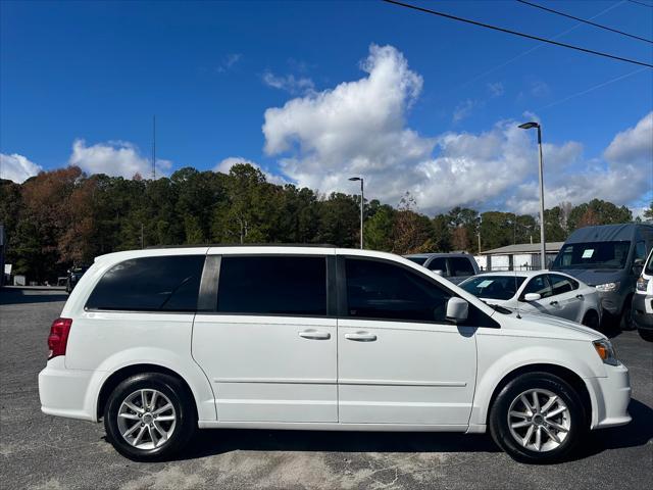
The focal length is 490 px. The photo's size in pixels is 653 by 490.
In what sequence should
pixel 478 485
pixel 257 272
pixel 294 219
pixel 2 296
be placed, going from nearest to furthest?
pixel 478 485, pixel 257 272, pixel 2 296, pixel 294 219

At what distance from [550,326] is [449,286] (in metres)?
0.95

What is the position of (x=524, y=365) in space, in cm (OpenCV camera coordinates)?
(169, 103, 416)

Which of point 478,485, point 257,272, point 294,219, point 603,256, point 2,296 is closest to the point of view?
point 478,485

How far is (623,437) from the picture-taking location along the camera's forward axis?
4.74m

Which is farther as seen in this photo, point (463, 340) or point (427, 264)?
point (427, 264)

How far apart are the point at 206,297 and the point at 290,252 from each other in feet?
2.77

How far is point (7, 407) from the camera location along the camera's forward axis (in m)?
5.64

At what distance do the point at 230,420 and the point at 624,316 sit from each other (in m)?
11.1

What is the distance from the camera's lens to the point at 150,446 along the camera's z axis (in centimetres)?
420

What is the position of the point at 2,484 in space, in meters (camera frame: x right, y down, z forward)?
(-2.48, 1.83, 3.75)

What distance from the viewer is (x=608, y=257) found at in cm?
1249

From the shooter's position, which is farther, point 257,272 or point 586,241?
point 586,241

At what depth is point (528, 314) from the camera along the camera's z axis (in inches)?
187

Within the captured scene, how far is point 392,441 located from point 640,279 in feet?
25.2

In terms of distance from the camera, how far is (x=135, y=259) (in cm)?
454

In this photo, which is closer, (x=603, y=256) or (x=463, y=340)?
(x=463, y=340)

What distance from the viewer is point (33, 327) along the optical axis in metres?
12.9

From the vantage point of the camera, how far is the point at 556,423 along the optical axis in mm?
4160

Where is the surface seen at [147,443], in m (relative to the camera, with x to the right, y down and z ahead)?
(-1.54, 1.71, 4.21)

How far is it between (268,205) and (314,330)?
1960 inches

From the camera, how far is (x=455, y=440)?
15.3 ft

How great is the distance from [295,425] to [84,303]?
84.6 inches
